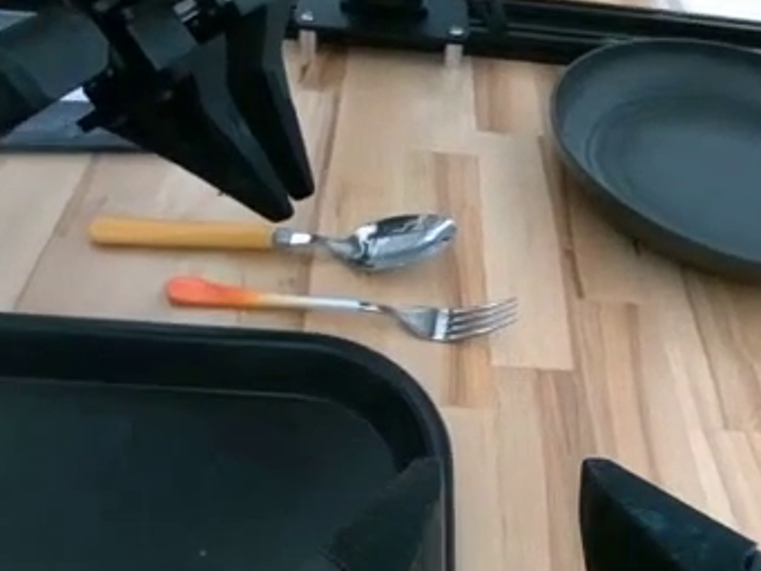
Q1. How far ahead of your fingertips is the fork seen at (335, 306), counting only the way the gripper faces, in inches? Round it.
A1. 10 in

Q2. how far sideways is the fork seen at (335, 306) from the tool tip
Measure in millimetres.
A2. left: 70 mm

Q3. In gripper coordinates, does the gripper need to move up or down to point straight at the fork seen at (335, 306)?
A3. down

